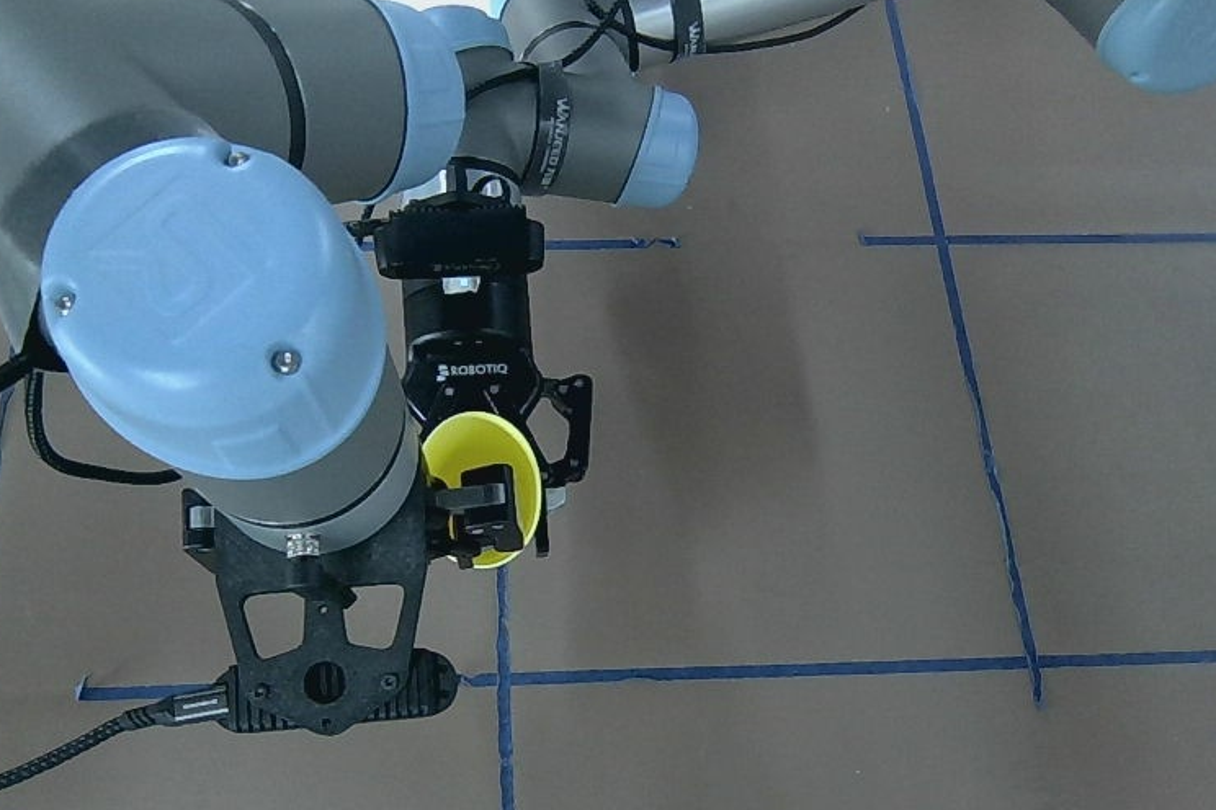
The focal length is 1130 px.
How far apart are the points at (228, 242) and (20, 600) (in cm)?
67.7
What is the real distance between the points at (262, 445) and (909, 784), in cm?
65.1
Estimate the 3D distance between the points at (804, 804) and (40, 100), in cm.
66.9
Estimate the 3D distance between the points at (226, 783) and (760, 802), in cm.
37.9
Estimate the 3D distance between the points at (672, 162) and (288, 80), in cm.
39.4
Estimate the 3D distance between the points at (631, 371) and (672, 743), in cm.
32.0
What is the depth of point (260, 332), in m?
0.26
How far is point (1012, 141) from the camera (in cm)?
107.1
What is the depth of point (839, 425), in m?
0.94
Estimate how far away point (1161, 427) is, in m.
0.95
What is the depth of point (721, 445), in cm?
92.4
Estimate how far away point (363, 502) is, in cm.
36.1
